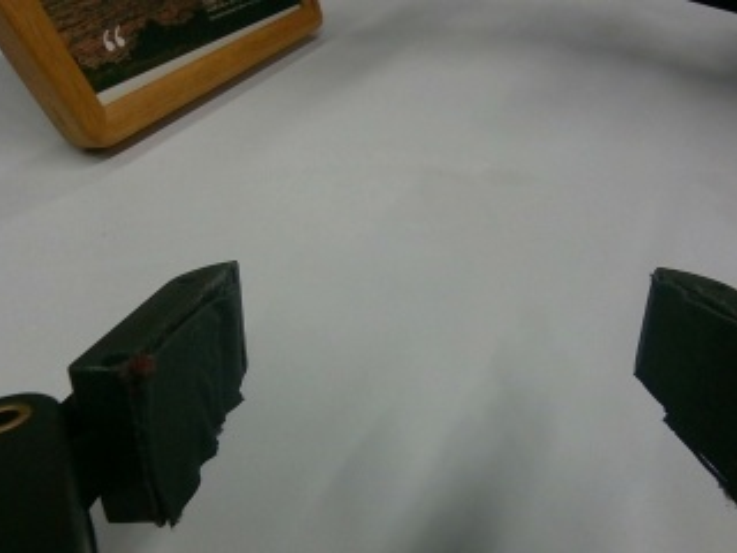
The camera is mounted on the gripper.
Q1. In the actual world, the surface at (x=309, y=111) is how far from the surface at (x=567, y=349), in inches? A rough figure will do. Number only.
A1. 7

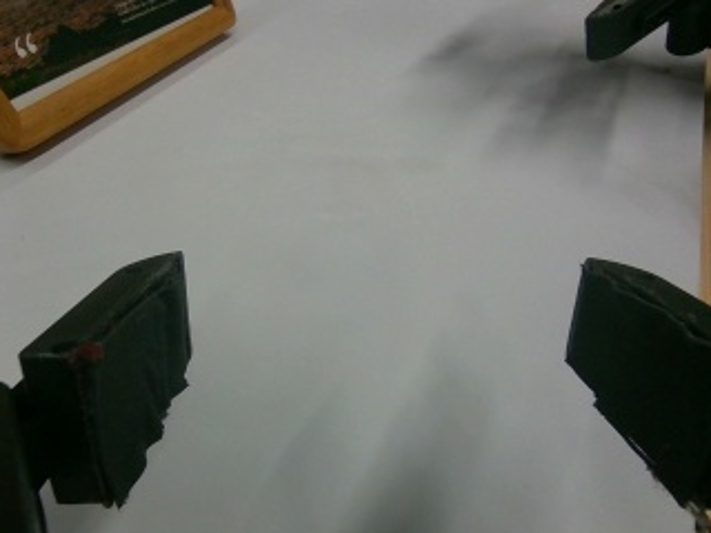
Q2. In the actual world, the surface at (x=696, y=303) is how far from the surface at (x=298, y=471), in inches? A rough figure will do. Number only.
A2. 4

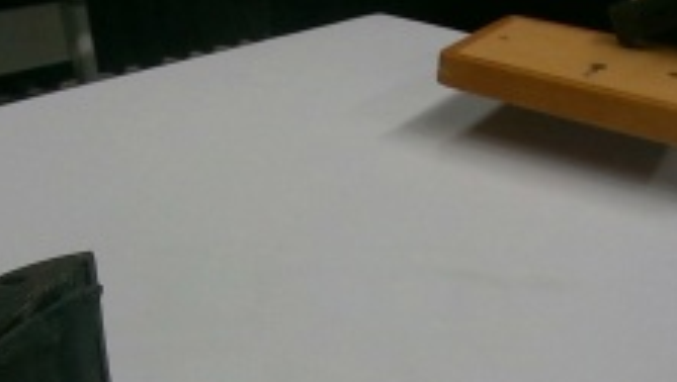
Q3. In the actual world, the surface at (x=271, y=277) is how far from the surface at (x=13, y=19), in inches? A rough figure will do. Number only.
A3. 68

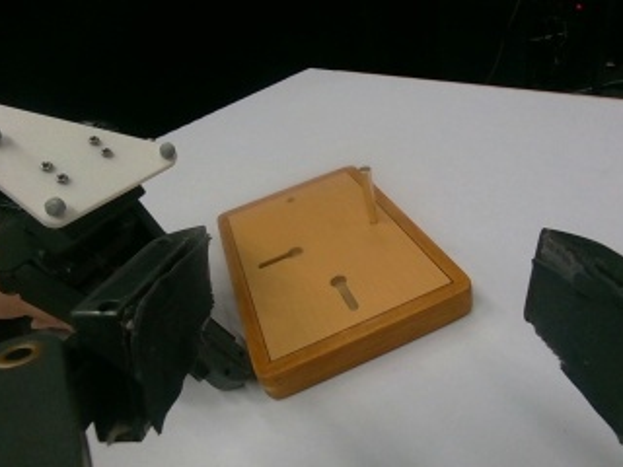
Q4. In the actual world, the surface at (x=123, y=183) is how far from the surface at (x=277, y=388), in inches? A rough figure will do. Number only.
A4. 5

